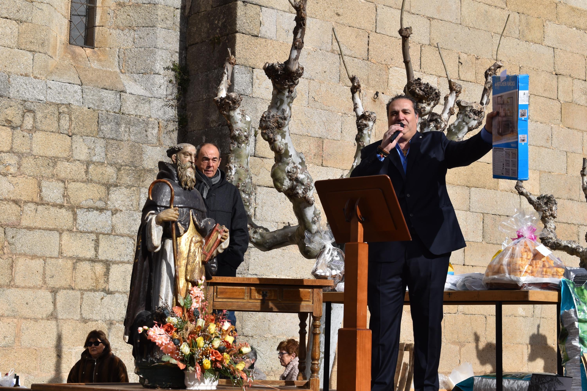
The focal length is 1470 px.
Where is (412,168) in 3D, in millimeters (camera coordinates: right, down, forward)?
(573, -129, 7080)

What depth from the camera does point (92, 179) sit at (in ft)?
44.2

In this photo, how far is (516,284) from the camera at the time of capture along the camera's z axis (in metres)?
7.78

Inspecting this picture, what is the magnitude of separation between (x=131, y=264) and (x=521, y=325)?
204 inches

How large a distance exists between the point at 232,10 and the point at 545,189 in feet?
17.7

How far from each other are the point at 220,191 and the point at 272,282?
1.09 meters

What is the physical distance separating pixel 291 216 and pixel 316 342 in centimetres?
507

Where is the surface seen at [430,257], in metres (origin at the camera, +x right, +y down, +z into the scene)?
(0.63, 0.29, 6.77)

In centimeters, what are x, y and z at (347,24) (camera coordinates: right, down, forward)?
(54, -173, 1486)

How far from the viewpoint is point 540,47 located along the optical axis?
17728mm

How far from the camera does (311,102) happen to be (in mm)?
14309

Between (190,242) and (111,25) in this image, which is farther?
(111,25)

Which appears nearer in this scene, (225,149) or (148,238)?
(148,238)

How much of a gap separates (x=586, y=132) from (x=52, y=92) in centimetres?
776

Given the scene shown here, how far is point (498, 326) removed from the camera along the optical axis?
7.90 m

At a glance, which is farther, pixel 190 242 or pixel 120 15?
pixel 120 15

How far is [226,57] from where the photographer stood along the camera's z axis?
44.7ft

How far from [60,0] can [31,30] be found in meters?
0.79

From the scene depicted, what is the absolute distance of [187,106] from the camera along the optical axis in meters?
14.6

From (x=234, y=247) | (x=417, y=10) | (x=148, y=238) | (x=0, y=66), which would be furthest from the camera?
(x=417, y=10)

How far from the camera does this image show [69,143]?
13.4 meters

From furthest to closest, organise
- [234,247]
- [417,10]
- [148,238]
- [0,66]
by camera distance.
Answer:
[417,10]
[0,66]
[234,247]
[148,238]

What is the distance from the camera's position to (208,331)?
7577 millimetres
